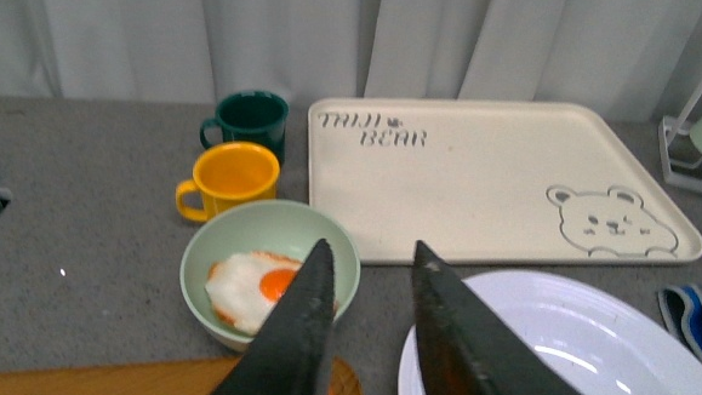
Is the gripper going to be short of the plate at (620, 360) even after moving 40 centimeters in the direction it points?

No.

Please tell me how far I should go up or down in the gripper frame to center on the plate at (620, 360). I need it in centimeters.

23.4 centimeters down.

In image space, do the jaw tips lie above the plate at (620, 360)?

Yes.

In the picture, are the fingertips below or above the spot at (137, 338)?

Above.

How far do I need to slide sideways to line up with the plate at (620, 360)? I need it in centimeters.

21.3 centimeters to the right.

